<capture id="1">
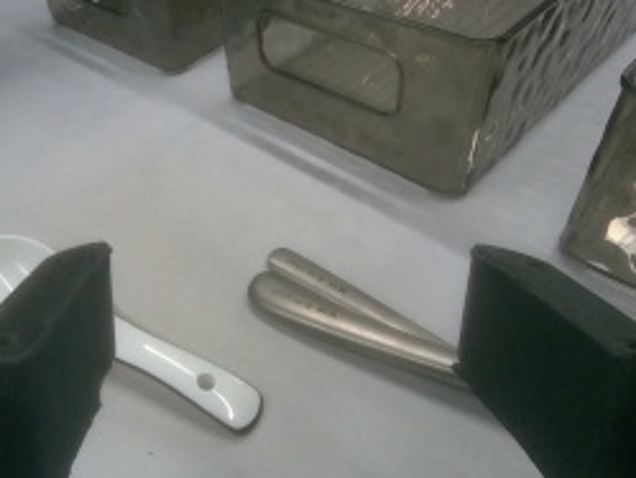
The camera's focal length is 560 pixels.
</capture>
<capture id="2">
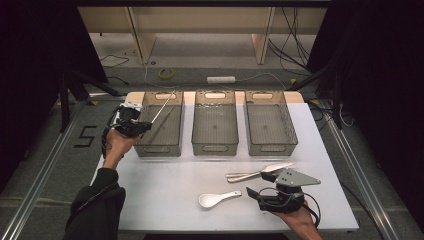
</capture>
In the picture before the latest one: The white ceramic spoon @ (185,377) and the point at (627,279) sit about 16.7 cm from each other.
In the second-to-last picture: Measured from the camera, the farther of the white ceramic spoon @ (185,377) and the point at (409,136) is the point at (409,136).
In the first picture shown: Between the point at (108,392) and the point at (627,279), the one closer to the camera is the point at (108,392).
